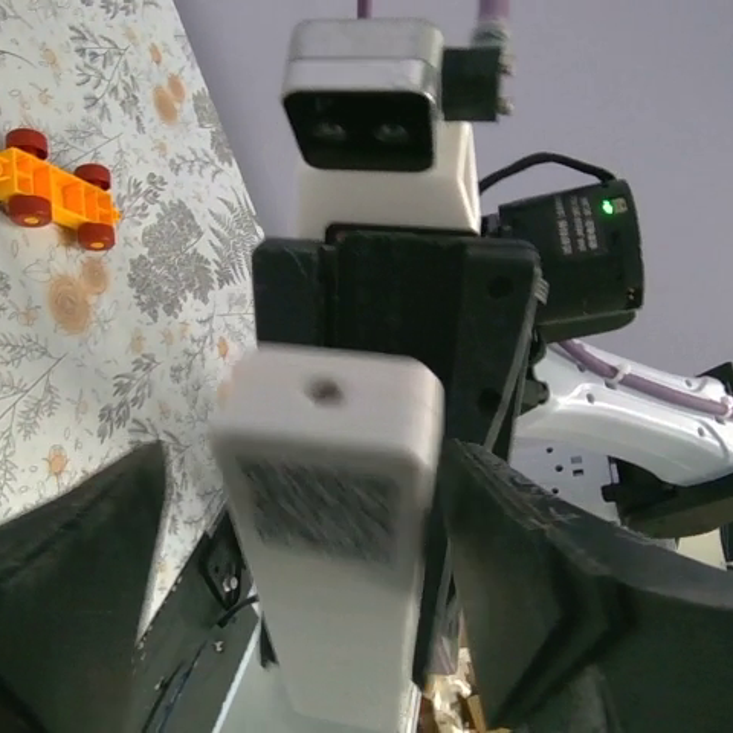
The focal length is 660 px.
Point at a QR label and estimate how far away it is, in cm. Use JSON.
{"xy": [326, 507], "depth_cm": 12.5}
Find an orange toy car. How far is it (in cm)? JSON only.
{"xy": [46, 194], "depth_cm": 45.1}
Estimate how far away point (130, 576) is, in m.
0.117
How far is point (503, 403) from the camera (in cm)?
18.8
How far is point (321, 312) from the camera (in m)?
0.196
